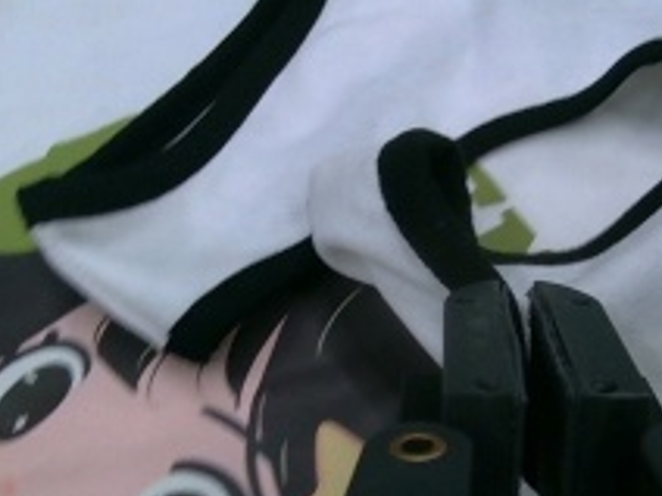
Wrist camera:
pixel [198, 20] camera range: 22cm
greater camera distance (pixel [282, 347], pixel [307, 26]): Pixel [307, 26]
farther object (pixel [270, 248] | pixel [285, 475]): Pixel [270, 248]
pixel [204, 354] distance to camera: 15cm
